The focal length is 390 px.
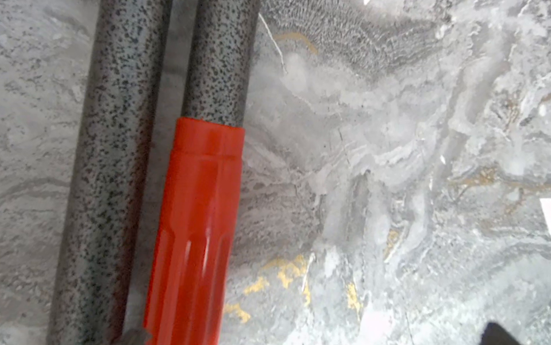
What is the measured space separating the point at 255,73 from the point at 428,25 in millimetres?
81

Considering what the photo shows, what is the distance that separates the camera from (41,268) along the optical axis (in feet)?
0.501

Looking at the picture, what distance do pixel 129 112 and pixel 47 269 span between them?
6.6 centimetres

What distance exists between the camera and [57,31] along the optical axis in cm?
14.8

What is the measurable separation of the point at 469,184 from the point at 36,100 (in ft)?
0.584

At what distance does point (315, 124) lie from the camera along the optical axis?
160 mm

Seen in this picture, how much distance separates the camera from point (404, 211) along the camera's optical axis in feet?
0.547

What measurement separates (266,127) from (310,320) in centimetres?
7.5

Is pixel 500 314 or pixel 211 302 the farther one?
pixel 500 314

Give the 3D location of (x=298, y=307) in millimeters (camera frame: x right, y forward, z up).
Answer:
(10, 164, -50)

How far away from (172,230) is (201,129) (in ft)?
0.106

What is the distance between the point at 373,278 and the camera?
0.167 m

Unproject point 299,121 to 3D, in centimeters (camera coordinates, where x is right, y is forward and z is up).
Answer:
(1.0, 15.9, 2.0)

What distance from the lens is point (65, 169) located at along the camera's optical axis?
0.152 m

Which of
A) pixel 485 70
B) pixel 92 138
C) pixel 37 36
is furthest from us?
pixel 485 70

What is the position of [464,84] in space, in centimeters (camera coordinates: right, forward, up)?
(8.7, 16.7, 3.8)

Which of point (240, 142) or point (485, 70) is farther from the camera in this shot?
point (485, 70)

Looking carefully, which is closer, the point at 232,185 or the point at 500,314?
the point at 232,185

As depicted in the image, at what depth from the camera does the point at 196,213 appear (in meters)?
0.133

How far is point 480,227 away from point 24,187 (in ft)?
0.603

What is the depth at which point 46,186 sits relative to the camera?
15.1cm

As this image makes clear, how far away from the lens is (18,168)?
0.149 metres

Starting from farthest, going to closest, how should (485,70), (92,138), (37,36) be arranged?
(485,70), (37,36), (92,138)
